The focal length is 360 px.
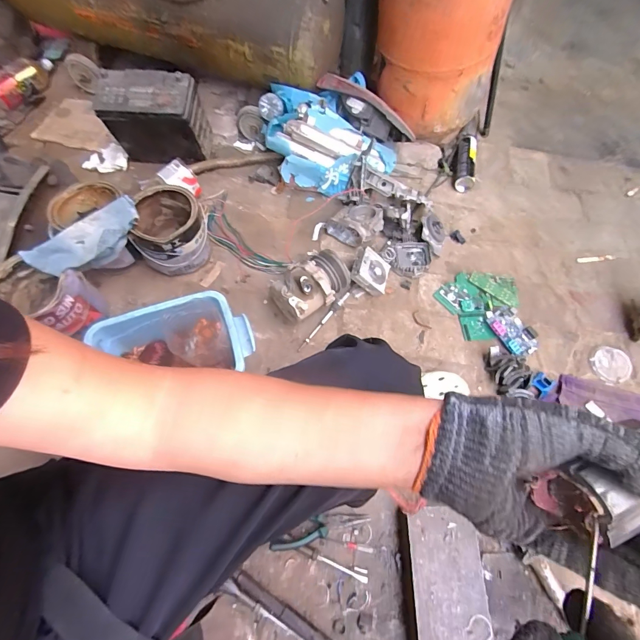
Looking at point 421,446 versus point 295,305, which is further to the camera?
point 295,305

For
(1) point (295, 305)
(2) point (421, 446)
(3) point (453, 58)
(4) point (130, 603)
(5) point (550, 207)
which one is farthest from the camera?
(5) point (550, 207)

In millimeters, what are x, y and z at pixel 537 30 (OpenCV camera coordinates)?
(703, -937, 1169)

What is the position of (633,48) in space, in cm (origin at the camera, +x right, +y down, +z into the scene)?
(92.7, -80.3, 106.9)

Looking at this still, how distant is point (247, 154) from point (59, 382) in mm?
1055

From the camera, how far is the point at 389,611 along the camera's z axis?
2.040 feet

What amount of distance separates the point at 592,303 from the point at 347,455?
36.16 inches

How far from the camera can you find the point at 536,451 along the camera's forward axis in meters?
0.20

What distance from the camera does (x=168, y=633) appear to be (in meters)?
0.32

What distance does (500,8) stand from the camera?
77.4 centimetres

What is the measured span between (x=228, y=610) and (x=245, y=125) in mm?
1242

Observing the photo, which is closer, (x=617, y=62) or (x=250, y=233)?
(x=250, y=233)

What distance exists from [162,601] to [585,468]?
35.2 centimetres

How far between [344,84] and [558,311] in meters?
0.79

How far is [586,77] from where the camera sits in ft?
3.70

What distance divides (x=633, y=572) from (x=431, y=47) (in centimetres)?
104.0

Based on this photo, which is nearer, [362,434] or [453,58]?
[362,434]

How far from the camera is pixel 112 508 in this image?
0.34m

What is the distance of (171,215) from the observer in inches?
37.08

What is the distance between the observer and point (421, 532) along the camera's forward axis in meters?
0.62

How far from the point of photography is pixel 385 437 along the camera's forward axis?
0.741 feet

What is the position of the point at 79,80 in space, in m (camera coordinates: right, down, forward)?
(-0.792, -0.788, 1.190)

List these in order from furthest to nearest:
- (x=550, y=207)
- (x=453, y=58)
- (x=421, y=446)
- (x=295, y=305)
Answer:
(x=550, y=207) → (x=453, y=58) → (x=295, y=305) → (x=421, y=446)
